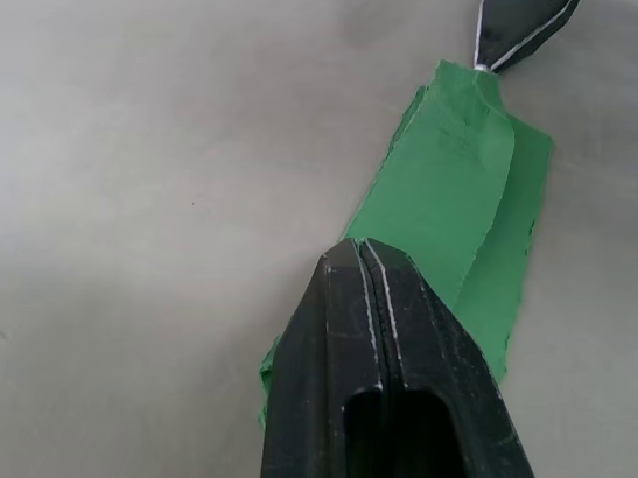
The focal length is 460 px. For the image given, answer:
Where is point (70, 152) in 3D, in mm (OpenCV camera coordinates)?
(-58, -20, 107)

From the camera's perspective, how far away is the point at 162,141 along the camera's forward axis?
111mm

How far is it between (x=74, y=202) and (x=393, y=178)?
0.07 meters

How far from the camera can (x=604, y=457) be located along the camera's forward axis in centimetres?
8.5

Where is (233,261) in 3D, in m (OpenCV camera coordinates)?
(-0.018, 0.005, 0.097)

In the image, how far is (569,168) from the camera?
12.0 centimetres

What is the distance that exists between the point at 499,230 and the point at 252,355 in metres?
0.07

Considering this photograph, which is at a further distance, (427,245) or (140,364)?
(427,245)

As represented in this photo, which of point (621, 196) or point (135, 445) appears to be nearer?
point (135, 445)

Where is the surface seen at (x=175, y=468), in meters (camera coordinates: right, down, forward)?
(-0.024, 0.038, 0.076)

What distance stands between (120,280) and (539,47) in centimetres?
13.9

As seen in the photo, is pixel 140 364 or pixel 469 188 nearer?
pixel 140 364

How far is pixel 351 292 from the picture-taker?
0.07 m

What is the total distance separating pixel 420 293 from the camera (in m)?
0.07

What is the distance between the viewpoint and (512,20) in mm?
137

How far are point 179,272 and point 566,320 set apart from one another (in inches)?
3.28

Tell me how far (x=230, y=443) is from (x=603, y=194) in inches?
4.24

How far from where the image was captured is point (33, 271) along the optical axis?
0.09 meters

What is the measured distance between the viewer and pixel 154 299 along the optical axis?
0.09 m

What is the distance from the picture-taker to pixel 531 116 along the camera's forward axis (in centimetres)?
12.9

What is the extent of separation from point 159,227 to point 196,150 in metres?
0.02
